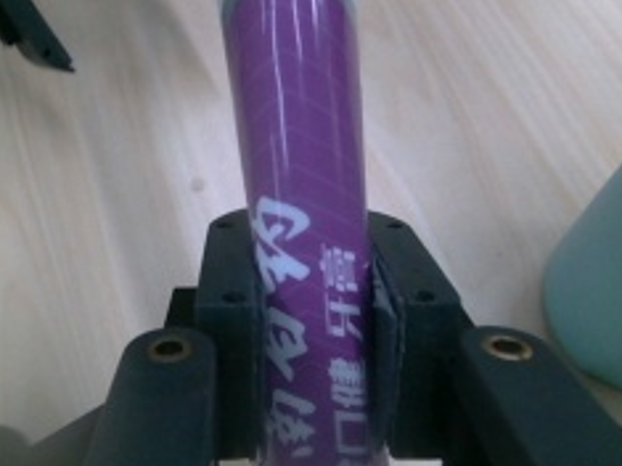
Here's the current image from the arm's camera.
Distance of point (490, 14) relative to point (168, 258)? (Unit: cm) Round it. Roughly 19 cm.
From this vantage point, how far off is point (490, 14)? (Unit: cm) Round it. 28 cm from the camera.
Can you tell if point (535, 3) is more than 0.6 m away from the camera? no
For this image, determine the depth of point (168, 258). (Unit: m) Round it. Approximately 0.22 m.
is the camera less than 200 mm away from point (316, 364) yes
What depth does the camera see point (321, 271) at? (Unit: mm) 84 mm from the camera.
